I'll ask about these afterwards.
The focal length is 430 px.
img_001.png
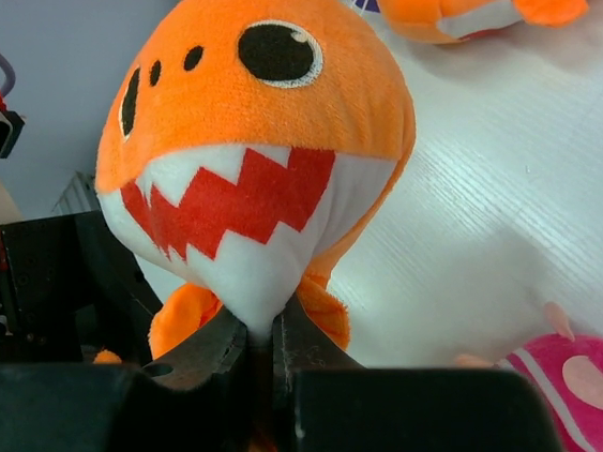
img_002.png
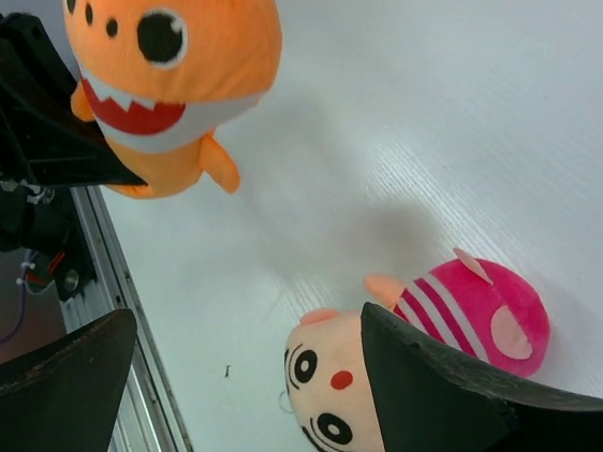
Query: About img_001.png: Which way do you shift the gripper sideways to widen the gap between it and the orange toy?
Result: left
